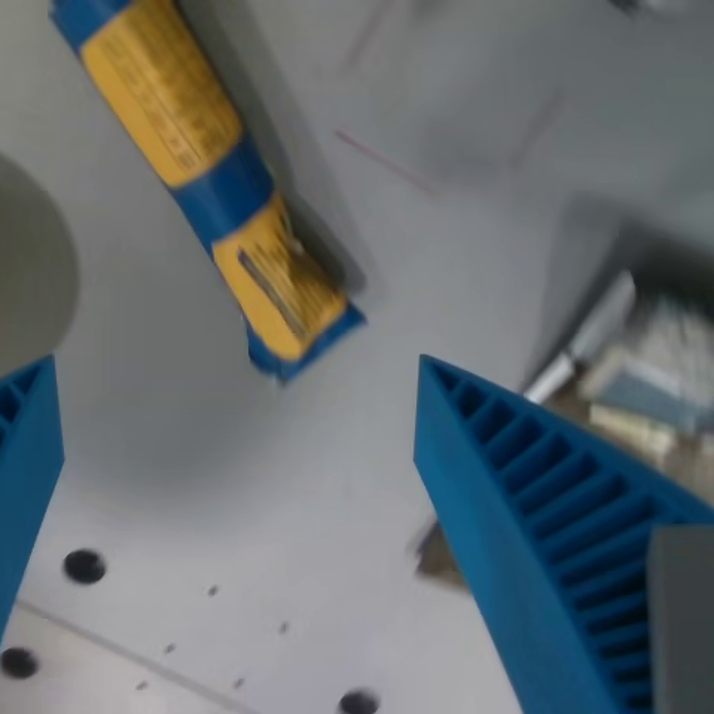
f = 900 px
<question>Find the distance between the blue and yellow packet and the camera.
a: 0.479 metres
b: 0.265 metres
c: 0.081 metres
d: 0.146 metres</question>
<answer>b</answer>
